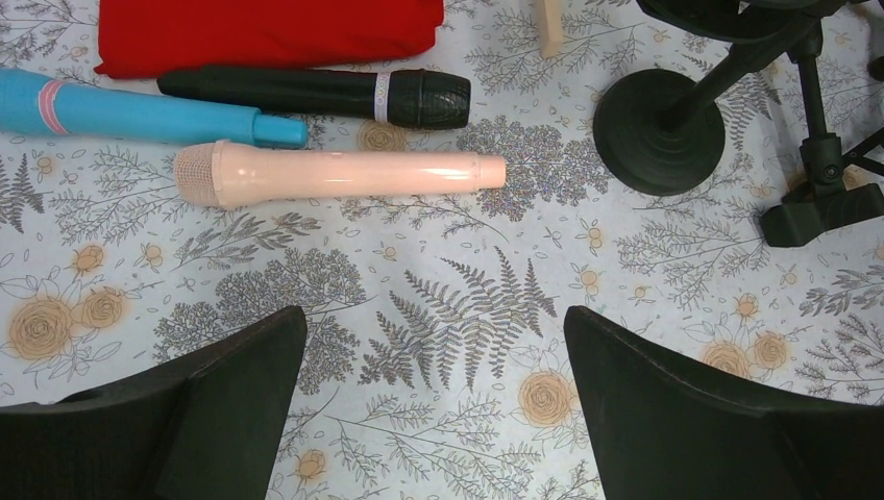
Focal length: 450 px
The light blue microphone @ (50, 106), relative to the gripper: left side or right side?
Left.
What's the range from the camera to the round-based stand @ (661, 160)? (in cm)
35.5 centimeters.
What's nearer the fingertips, the black microphone @ (407, 98) or the red cloth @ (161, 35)?
The black microphone.
What's the spacing between the jaw tips and the peach-pink microphone @ (231, 176)? (in cm)
21.7 centimeters.
How far forward along the tool axis does the light blue microphone @ (50, 106) sit relative to the gripper's fingertips? (in cm)
19.2 centimeters.
